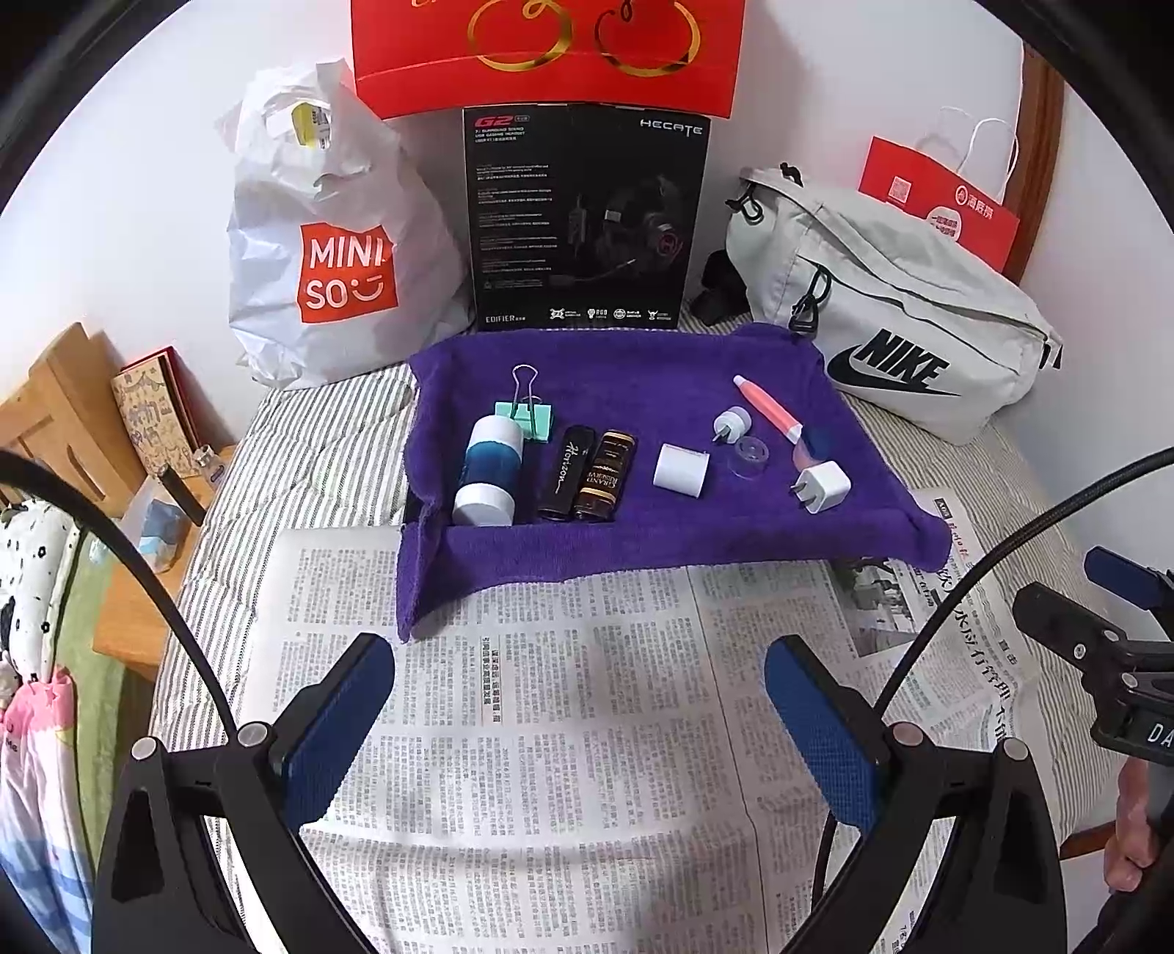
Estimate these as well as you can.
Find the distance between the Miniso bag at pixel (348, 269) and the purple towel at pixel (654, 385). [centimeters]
27.1 centimeters
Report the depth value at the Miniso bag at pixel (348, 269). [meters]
0.278 meters
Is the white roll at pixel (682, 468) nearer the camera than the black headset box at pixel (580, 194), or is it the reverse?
The white roll
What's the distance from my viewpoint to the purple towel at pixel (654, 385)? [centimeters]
37.1 centimeters
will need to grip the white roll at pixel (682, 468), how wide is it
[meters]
0.031 meters
